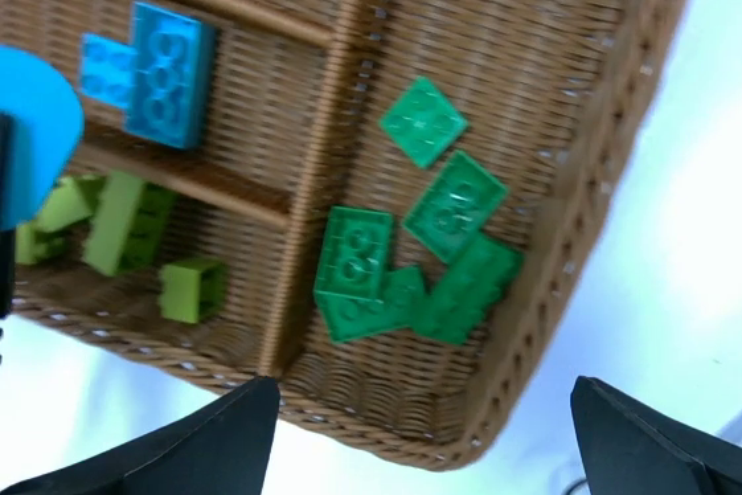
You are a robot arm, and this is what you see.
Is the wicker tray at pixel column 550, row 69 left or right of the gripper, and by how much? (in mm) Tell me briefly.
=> For the wicker tray: 62 millimeters right.
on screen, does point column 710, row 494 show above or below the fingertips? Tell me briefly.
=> Point column 710, row 494 appears below the fingertips in the image.
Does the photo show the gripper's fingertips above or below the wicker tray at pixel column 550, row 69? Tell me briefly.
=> In the photo, the gripper's fingertips are below the wicker tray at pixel column 550, row 69.
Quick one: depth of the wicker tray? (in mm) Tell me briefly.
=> Somewhere near 253 millimeters.
